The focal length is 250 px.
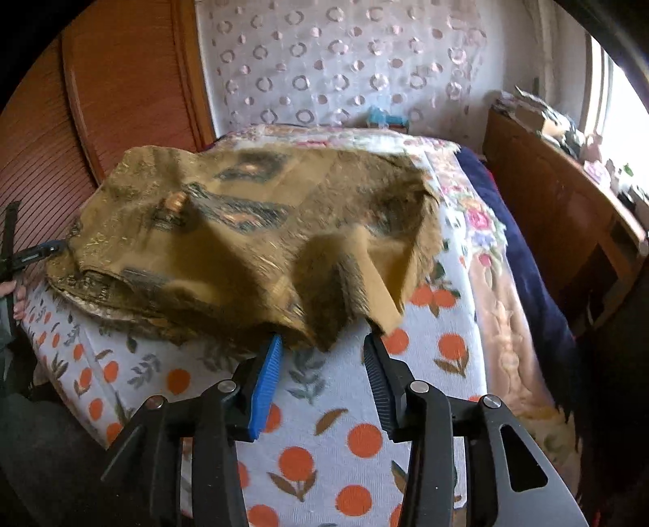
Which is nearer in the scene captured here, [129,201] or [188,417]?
[188,417]

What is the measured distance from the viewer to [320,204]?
268mm

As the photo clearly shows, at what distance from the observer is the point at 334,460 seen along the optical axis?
114mm

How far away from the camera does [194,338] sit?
0.547ft

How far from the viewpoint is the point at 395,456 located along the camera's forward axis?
112mm

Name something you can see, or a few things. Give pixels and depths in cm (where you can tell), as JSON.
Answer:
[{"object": "wooden cabinet", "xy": [559, 211]}, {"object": "floral quilt", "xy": [478, 219], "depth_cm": 68.8}]

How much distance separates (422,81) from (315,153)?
181.5 centimetres

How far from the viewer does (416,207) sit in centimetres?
23.0

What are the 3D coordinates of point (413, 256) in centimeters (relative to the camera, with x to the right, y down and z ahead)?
(7.0, -1.7, 18.3)

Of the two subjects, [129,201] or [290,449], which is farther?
[129,201]

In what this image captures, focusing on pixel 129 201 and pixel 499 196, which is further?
pixel 499 196

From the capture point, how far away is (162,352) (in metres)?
0.156

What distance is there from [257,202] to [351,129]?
49.67 inches

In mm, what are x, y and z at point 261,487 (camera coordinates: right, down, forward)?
(-34, 118, 101)

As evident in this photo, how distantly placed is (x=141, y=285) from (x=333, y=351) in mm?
163

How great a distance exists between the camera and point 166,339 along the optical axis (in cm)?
16.4

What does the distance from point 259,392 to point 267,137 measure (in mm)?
1420

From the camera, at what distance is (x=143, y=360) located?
0.494 ft
